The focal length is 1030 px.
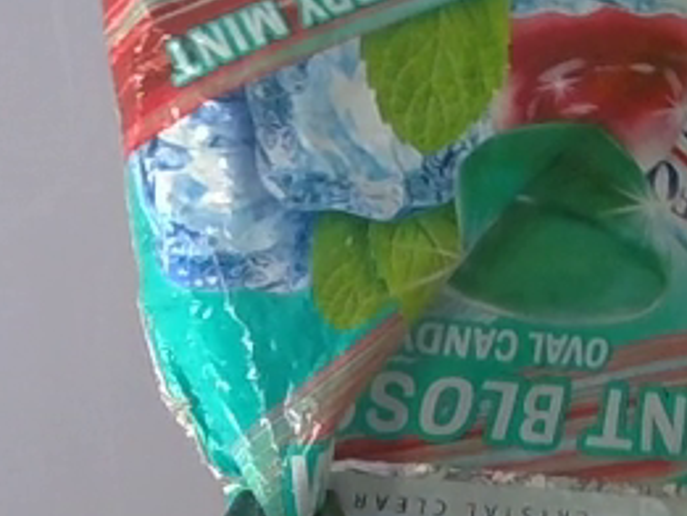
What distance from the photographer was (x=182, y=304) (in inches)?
4.93

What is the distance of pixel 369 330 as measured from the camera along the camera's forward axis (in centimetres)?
12.9

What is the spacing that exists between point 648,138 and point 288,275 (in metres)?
0.060

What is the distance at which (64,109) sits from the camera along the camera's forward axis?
1.562ft

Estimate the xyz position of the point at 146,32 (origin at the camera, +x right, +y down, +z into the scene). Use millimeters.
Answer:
(-24, -27, 125)

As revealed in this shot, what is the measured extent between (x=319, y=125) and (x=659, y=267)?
0.192 ft

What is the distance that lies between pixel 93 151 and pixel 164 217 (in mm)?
379

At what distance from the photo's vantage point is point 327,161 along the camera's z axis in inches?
5.04

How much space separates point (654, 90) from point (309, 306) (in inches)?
2.43

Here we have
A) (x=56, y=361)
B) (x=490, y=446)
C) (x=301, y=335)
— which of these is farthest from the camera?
(x=56, y=361)

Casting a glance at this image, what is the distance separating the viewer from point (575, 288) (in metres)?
0.149

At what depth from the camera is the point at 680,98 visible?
0.497 feet

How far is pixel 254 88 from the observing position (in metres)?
0.124

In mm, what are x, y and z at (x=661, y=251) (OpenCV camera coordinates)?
(47, -1, 153)

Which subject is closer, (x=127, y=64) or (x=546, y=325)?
(x=127, y=64)

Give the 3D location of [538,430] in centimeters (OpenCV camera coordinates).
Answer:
(2.9, 2.6, 15.0)

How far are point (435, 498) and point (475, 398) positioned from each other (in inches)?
0.61

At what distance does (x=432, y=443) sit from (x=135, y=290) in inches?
15.34

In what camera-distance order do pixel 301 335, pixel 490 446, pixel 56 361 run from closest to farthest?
1. pixel 301 335
2. pixel 490 446
3. pixel 56 361

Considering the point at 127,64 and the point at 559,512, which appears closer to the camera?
the point at 127,64

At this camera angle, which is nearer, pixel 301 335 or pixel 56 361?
pixel 301 335

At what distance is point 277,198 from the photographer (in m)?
0.126

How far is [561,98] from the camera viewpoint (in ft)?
0.471
